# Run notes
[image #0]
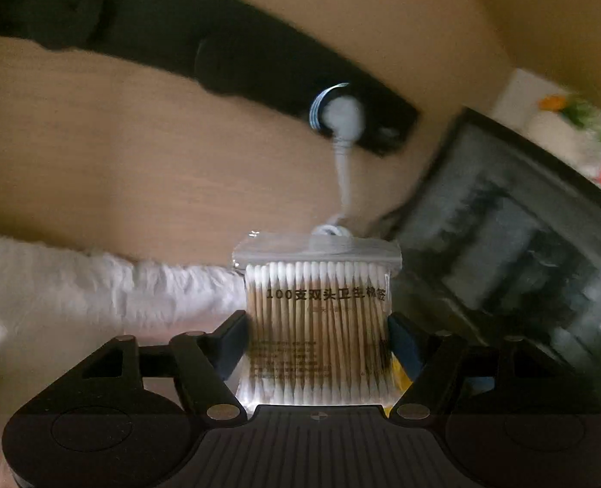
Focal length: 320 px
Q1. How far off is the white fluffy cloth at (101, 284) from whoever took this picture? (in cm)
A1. 30.3 cm

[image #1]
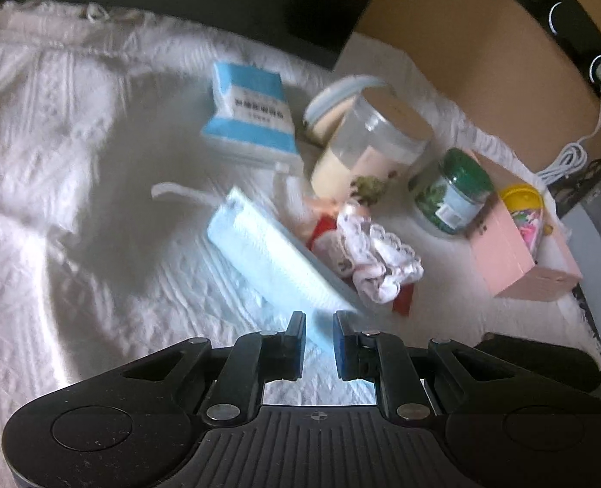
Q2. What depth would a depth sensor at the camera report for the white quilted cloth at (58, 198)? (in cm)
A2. 15.6 cm

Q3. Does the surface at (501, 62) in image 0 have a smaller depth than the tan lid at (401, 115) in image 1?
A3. no

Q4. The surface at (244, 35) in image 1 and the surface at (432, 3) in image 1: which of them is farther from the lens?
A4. the surface at (432, 3) in image 1

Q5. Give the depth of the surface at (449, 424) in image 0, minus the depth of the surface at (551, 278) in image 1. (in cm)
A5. -25.4 cm

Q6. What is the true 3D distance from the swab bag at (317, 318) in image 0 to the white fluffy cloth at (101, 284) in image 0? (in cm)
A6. 28.2 cm

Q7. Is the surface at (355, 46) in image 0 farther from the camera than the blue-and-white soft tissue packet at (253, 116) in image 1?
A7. yes

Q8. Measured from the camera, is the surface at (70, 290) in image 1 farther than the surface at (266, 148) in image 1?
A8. no

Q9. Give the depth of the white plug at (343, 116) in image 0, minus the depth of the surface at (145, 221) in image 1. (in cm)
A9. 10.2 cm

